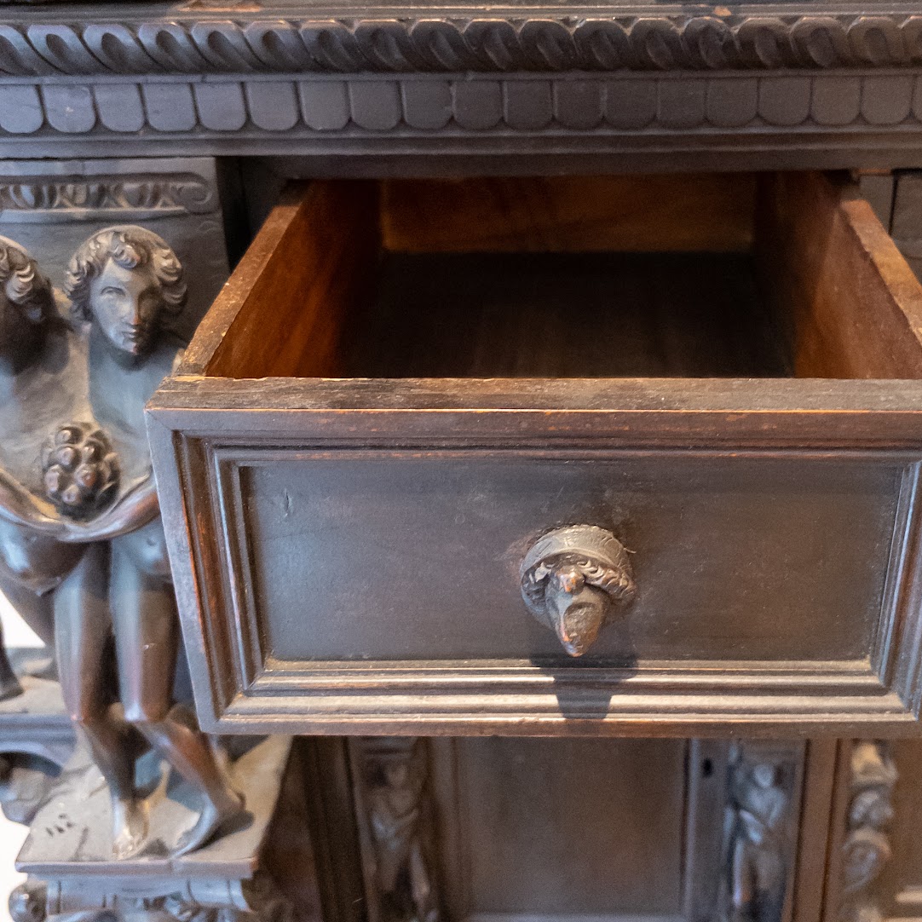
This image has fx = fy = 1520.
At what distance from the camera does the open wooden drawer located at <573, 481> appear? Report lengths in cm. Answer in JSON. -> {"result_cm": 53.4}
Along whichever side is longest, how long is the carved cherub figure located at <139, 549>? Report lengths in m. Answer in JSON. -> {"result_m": 0.268}
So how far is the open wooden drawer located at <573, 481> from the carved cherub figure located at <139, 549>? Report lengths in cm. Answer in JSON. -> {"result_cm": 22.4}
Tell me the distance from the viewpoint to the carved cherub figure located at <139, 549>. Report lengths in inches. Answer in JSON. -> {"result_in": 25.7}
